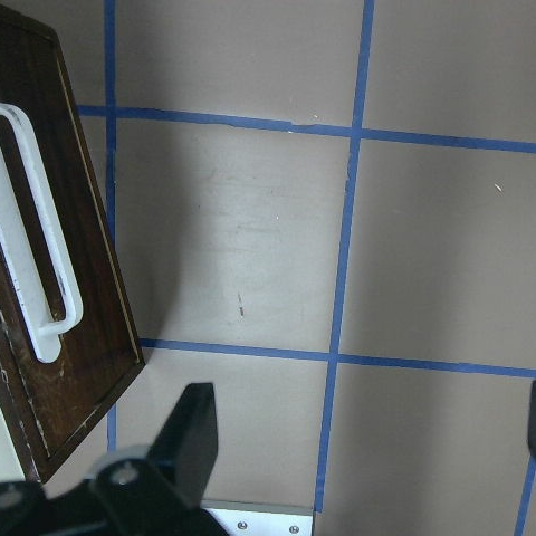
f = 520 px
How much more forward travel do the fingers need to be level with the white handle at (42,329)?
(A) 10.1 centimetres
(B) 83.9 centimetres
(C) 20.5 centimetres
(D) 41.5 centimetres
C
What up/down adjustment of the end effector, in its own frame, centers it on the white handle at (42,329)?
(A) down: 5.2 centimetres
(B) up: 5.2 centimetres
A
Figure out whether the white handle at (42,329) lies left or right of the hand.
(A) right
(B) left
B
